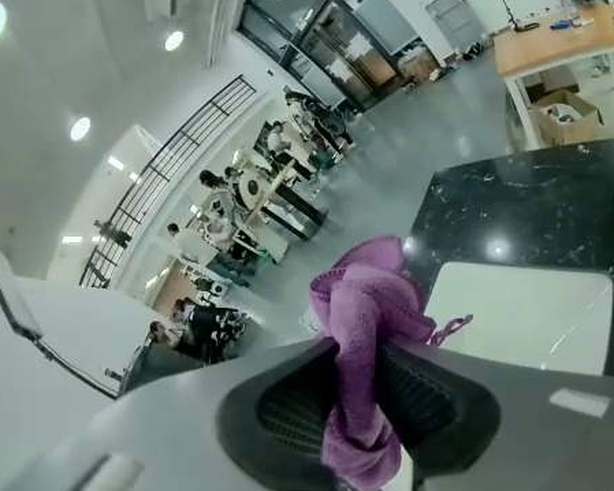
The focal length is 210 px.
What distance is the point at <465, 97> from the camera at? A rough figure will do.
64 inches
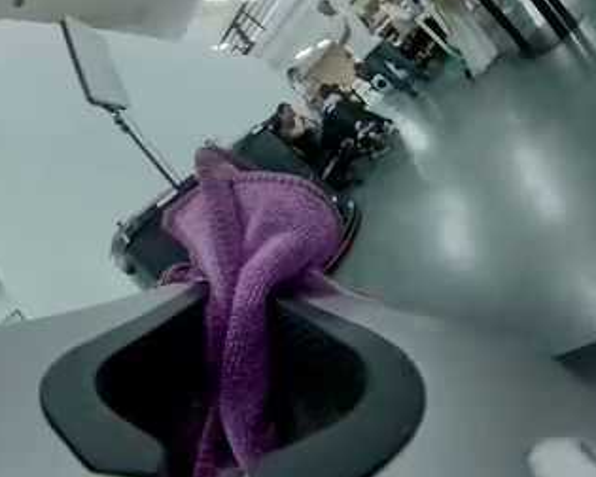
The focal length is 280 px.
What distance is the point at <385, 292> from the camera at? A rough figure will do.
56 inches
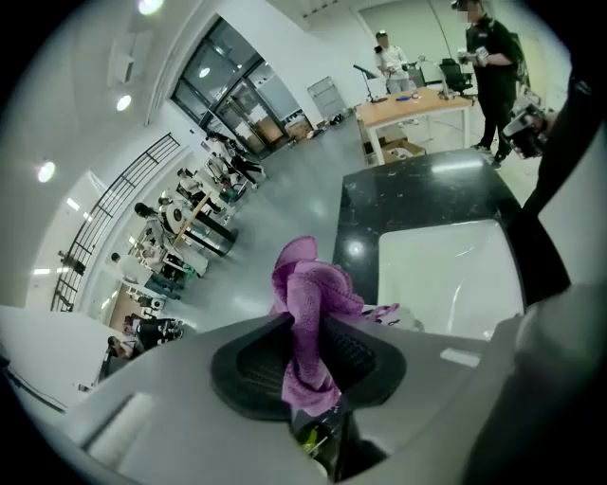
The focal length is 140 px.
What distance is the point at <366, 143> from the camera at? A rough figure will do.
72 inches
